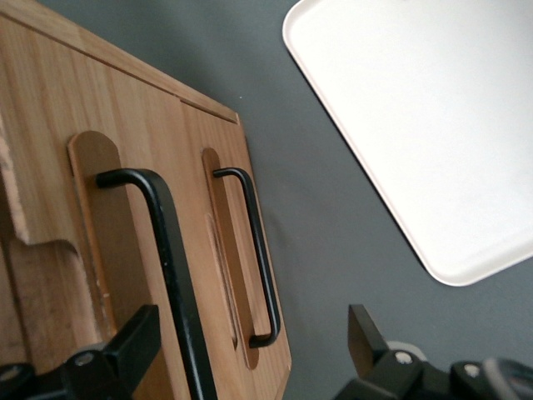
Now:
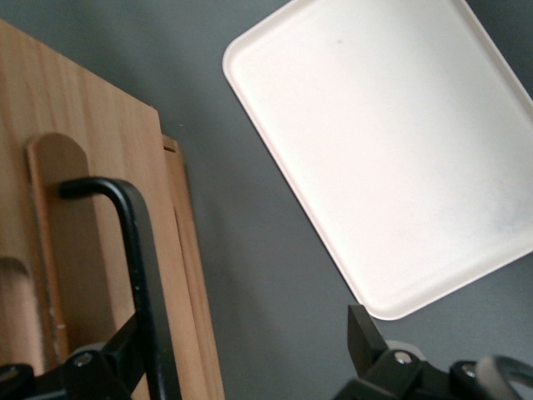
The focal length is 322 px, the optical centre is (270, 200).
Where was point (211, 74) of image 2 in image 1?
[269, 43]
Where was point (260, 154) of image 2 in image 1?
[322, 123]
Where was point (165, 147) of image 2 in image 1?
[230, 120]
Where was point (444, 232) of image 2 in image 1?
[519, 196]
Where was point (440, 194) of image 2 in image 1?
[517, 157]
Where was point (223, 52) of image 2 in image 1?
[282, 19]
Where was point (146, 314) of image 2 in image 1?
on the gripper
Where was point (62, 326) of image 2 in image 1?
moved
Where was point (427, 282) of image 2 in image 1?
[499, 248]
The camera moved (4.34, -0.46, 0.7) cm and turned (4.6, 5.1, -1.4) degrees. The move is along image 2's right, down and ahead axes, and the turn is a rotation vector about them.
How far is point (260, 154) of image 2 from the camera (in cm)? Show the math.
Same point in image 1: (322, 123)
Lens distortion: small
Without the rotation = (322, 123) rotated by (-4.6, -5.1, 1.4) degrees = (294, 151)
Parallax in x = 294 - 260 = 34 px
Pixels from centre = 294 - 270 = 24 px
Depth = (focal length × move right - pixels from centre × move ahead) / parallax = (322 × 4.34 - 24 × 0.7) / 34 = (1397.48 - 16.8) / 34 = 1380.68 / 34 = 40.6 cm
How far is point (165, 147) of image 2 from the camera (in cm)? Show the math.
Same point in image 1: (230, 120)
Lens distortion: small
Without the rotation = (230, 120) rotated by (-4.6, -5.1, 1.4) degrees = (203, 145)
Parallax in x = 203 - 165 = 38 px
Pixels from centre = 203 - 270 = -67 px
Depth = (focal length × move right - pixels from centre × move ahead) / parallax = (322 × 4.34 - (-67) × 0.7) / 38 = (1397.48 - (-46.9)) / 38 = 1444.38 / 38 = 38.0 cm
